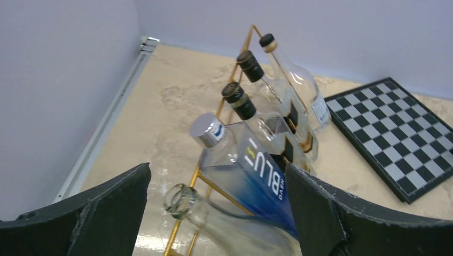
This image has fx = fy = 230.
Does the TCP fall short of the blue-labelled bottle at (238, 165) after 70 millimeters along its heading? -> No.
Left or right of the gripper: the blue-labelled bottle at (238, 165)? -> Right.
